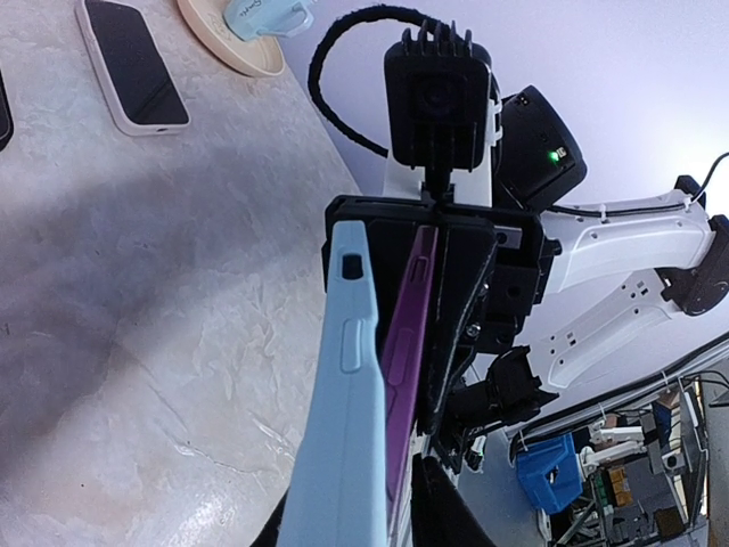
1. What's the range from the camera to pixel x=237, y=212? Reply in plain English.
Roughly 32.8 centimetres.
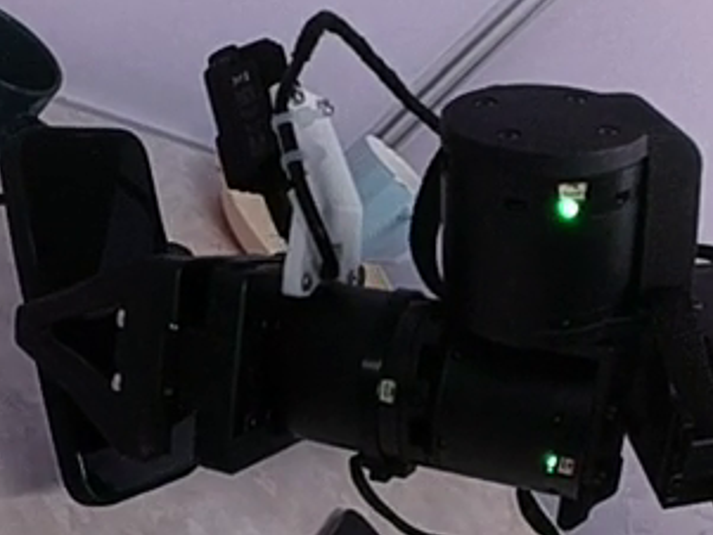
2. What's the range from the camera to pixel x=65, y=20? Reply in plain English.
Roughly 60.2 centimetres.
